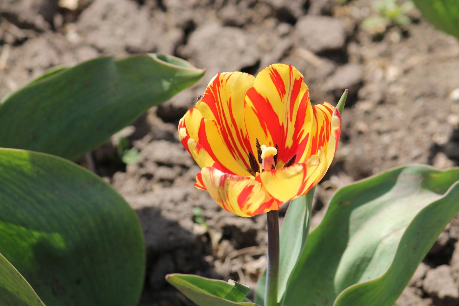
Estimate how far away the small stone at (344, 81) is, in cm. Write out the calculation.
Opposite edges: (323, 83), (362, 83)
True size ≈ 2.8 cm
Apparent size = 362 - 323 = 39 px
Focal length ≈ 2450 px
Depth = focal length * true size / apparent size = 2450 * 2.8 / 39 = 175.9 cm
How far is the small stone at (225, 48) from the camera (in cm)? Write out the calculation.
Opposite edges: (185, 56), (253, 37)
True size ≈ 5.4 cm
Apparent size = sqrt((253 - 185)^2 + (56 - 37)^2) = 71 px
Depth = focal length * true size / apparent size = 2450 * 5.4 / 71 = 186.3 cm
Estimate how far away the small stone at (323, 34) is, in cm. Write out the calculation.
Opposite edges: (295, 34), (346, 34)
True size ≈ 3.9 cm
Apparent size = 346 - 295 = 51 px
Depth = focal length * true size / apparent size = 2450 * 3.9 / 51 = 187.4 cm
